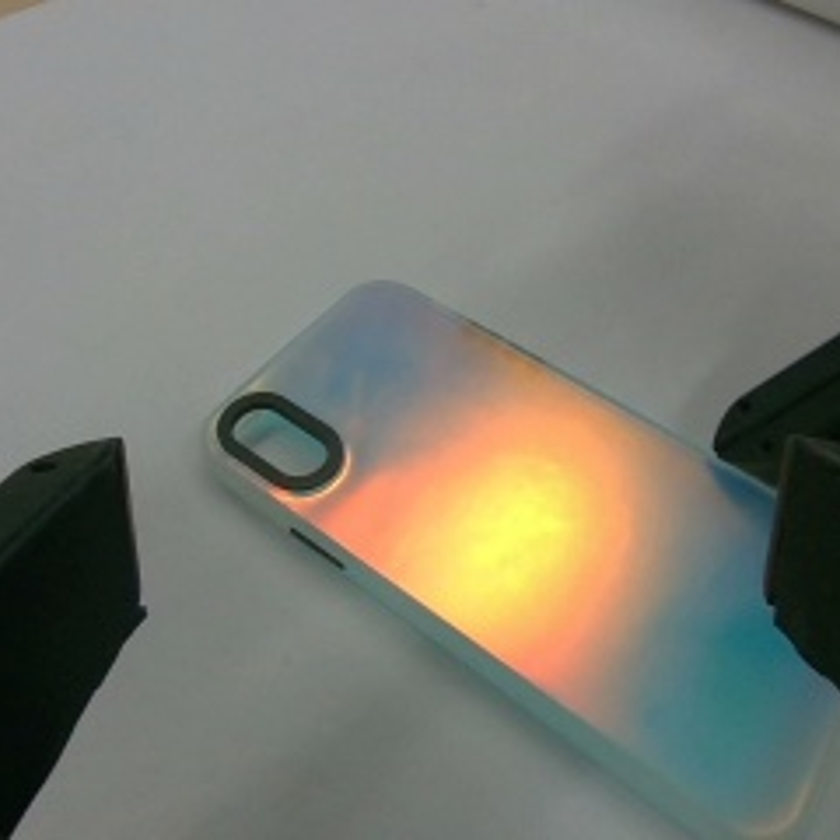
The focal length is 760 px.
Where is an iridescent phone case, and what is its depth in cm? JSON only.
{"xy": [523, 516], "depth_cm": 18.0}
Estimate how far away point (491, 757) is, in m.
0.148
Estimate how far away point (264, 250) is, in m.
0.232
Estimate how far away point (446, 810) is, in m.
0.143
